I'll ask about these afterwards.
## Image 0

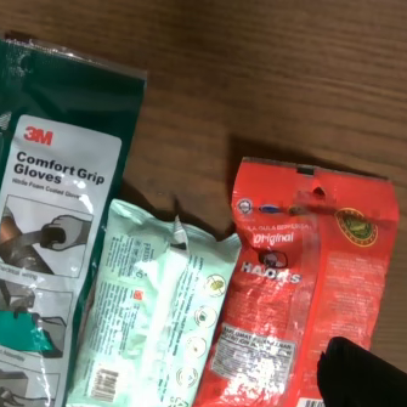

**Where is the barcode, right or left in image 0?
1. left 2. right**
1. left

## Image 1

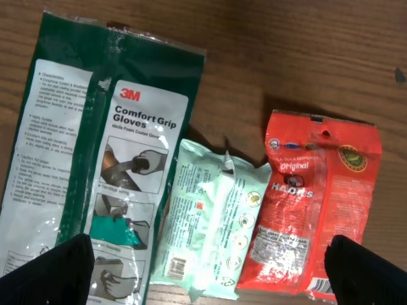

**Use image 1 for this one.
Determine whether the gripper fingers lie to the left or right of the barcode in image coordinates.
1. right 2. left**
2. left

